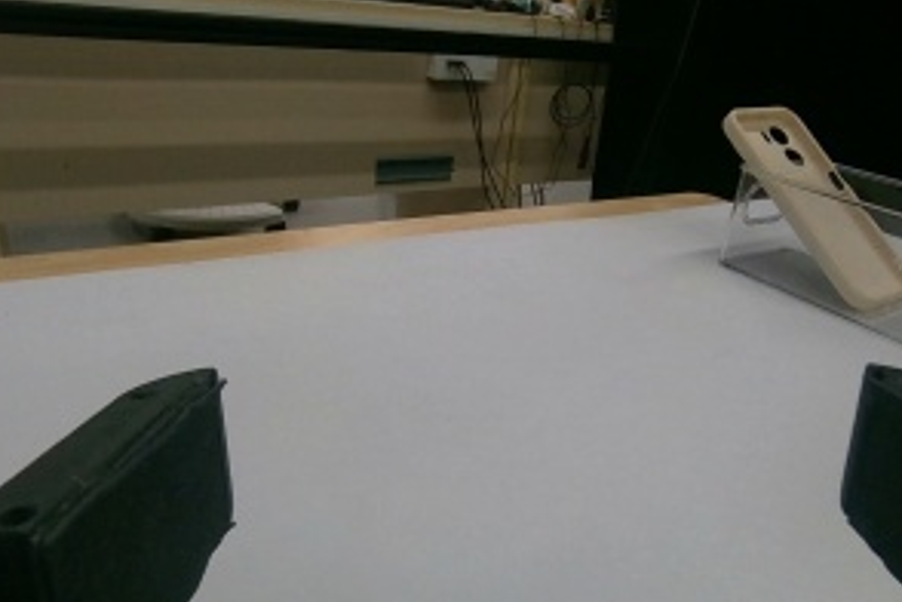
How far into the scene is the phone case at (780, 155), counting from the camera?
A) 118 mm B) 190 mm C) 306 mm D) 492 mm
D) 492 mm
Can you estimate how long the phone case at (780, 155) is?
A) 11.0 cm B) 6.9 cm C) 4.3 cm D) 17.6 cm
D) 17.6 cm
